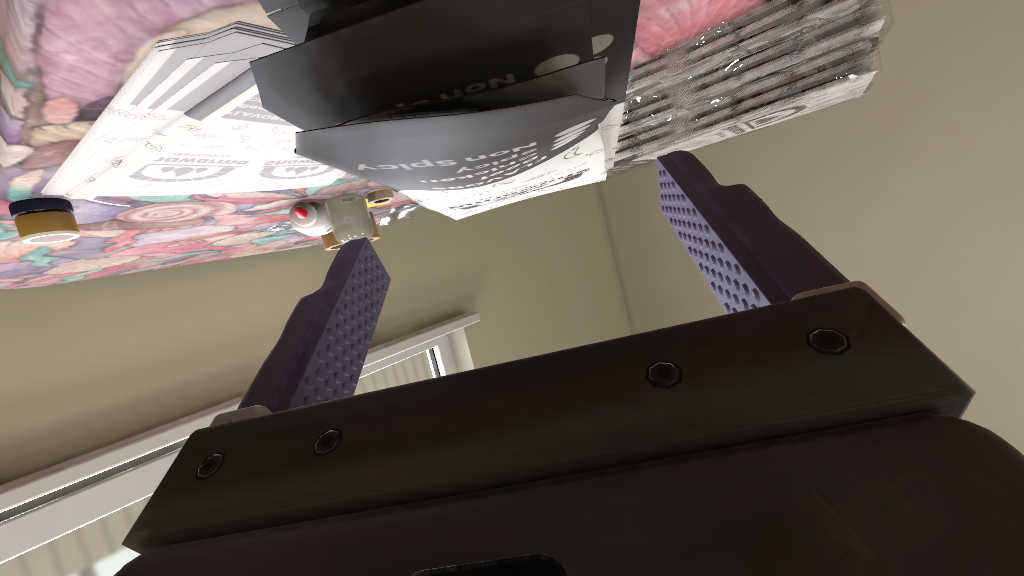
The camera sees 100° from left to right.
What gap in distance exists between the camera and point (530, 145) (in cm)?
9.6

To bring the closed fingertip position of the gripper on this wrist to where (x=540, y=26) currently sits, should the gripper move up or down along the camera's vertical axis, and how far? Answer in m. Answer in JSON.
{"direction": "up", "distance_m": 0.021}

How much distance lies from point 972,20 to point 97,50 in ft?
6.152

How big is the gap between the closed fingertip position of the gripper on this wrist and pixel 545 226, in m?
1.607

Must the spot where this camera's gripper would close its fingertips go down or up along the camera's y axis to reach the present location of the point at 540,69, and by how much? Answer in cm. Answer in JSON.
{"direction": "up", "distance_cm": 2.3}

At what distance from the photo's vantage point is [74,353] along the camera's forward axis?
2.454 ft

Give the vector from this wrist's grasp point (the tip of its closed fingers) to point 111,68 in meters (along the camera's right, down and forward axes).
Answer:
(-0.185, -0.079, 0.050)

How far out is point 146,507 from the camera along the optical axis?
0.066 metres

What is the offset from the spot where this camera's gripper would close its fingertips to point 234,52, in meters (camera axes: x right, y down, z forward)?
(-0.134, -0.091, 0.059)

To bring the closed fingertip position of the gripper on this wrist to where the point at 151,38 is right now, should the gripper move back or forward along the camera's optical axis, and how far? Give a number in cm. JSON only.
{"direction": "forward", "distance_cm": 3.7}

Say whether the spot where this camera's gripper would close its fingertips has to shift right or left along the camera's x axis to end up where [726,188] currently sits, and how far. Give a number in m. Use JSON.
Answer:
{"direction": "right", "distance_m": 0.055}

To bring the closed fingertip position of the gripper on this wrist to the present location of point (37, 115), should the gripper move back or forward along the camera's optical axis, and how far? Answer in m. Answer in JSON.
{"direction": "forward", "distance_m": 0.072}

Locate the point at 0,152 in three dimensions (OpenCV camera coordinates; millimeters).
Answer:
(-309, -82, 263)

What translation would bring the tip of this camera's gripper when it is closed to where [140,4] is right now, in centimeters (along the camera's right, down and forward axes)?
(-14.3, -8.7, 1.7)

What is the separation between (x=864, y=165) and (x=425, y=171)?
5.885 feet

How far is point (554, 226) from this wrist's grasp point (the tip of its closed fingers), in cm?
165.4

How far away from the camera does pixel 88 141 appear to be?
259 millimetres

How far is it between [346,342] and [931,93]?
5.983 feet

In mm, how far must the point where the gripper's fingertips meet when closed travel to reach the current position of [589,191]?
1937

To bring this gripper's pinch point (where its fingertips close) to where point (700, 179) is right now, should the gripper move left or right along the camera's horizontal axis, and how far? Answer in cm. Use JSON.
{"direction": "right", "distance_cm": 5.1}
